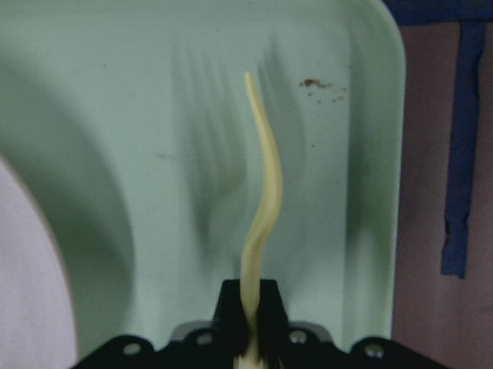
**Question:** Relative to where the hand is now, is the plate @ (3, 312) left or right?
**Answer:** left

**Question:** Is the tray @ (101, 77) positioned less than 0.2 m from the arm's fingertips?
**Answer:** yes

